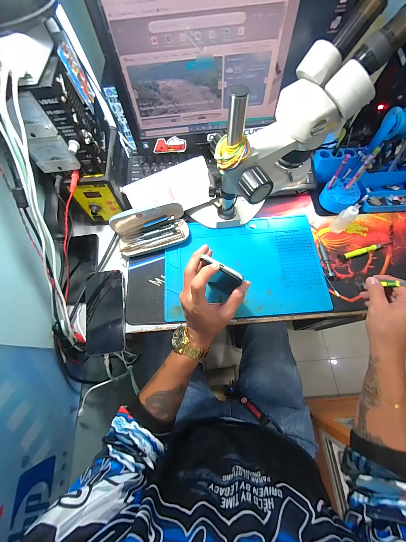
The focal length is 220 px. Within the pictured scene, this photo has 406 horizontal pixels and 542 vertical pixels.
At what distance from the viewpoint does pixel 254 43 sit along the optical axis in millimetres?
333

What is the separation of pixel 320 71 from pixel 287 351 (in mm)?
571

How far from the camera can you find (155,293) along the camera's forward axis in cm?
46.4

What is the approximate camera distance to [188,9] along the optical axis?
0.979ft

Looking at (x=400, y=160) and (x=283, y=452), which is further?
(x=400, y=160)

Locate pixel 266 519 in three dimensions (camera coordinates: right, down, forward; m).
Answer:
(0.072, 0.280, 0.244)

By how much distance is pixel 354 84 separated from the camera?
0.971ft

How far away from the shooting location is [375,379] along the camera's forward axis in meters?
0.343

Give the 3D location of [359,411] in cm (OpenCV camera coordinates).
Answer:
(26.1, 23.3, 36.0)

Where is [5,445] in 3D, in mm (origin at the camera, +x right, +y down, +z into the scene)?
(-297, 263, 326)

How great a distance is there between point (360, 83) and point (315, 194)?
10.12 inches

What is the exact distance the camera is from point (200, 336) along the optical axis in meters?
0.363

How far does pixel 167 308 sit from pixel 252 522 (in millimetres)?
317

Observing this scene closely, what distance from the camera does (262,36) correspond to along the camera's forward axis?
0.327 meters

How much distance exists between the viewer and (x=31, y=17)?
25.2 cm

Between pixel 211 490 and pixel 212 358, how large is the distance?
0.812 metres

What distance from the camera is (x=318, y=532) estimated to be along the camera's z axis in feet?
0.763

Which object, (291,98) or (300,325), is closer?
(291,98)

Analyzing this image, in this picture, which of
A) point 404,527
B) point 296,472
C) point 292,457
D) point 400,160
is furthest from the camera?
point 400,160

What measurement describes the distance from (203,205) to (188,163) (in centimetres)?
9.6

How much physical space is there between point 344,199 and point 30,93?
579mm

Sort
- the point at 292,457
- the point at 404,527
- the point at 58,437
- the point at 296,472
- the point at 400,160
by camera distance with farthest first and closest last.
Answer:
the point at 400,160 → the point at 58,437 → the point at 292,457 → the point at 296,472 → the point at 404,527

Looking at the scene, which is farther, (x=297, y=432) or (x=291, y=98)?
(x=297, y=432)
